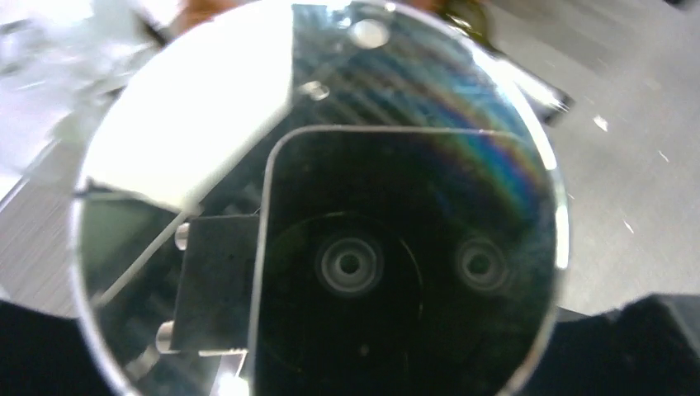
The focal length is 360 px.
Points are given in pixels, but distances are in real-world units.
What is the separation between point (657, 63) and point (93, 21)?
1.695 feet

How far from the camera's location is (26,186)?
1.541ft

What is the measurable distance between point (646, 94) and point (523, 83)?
173mm

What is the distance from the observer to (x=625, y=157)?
13.77 inches

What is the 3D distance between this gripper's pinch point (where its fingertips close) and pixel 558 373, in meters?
0.10

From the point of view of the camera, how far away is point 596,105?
36.5 centimetres

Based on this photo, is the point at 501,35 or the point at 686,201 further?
the point at 501,35

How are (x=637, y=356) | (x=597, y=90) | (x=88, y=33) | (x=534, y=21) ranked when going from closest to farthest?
(x=637, y=356), (x=88, y=33), (x=597, y=90), (x=534, y=21)

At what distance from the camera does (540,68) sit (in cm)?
38.3

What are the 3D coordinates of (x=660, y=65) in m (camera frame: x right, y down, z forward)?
(0.319, -0.138, 0.362)

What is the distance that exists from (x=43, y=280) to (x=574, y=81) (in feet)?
2.17

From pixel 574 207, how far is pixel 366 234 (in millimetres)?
333

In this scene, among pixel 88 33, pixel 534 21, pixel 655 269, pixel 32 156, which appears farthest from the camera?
pixel 32 156

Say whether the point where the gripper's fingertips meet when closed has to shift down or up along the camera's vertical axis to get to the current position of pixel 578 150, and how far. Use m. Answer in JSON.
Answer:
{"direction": "up", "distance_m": 0.068}

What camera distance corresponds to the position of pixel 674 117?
0.35 meters

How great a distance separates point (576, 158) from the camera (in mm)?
358

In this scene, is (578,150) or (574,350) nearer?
(574,350)

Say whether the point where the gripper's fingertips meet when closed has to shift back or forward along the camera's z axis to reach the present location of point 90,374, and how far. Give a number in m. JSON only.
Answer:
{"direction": "back", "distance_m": 0.097}

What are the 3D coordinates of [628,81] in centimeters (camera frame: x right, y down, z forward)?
(28.8, -12.3, 36.4)

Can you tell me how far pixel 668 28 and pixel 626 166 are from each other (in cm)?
15.8

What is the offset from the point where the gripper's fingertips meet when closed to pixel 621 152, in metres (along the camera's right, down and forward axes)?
(0.273, -0.066, 0.202)

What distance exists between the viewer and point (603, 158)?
35.3 cm

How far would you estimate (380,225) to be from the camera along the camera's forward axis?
0.10m

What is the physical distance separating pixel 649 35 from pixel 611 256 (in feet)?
0.78

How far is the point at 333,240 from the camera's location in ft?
0.31

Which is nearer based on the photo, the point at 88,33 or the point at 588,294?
the point at 88,33

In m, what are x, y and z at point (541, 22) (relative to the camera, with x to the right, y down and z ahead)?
(0.213, -0.198, 0.393)
